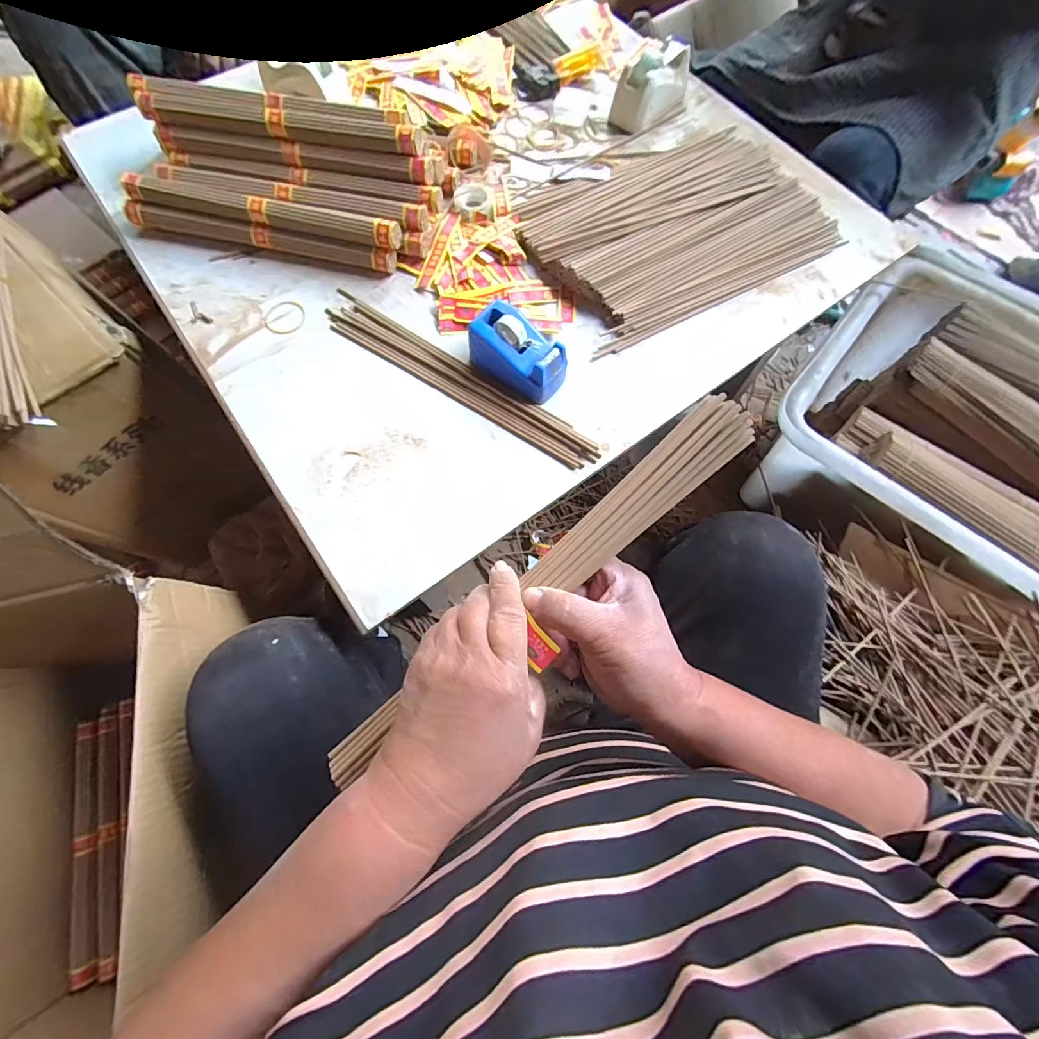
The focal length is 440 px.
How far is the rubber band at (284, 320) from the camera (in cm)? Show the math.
Opposite edges: (262, 318), (305, 317)
Physical span ~ 4.8 cm
Span in the image = sqrt((305 - 262)**2 + (318 - 317)**2) = 43 px
Depth = focal length * physical span / span in the image = 440 * 4.8 / 43 = 49.1 cm
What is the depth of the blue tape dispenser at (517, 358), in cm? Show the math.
Opposite edges: (473, 320), (559, 388)
Physical span ~ 11.3 cm
Span in the image = sqrt((559 - 473)**2 + (388 - 320)**2) = 110 px
Depth = focal length * physical span / span in the image = 440 * 11.3 / 110 = 45.2 cm
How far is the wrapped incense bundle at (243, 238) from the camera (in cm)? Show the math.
Opposite edges: (125, 212), (397, 263)
Physical span ~ 32.3 cm
Span in the image = sqrt((397 - 125)**2 + (263 - 212)**2) = 277 px
Depth = focal length * physical span / span in the image = 440 * 32.3 / 277 = 51.3 cm
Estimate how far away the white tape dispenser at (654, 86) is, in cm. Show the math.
Opposite edges: (647, 42), (647, 130)
Physical span ~ 11.9 cm
Span in the image = 130 - 42 = 88 px
Depth = focal length * physical span / span in the image = 440 * 11.9 / 88 = 59.5 cm
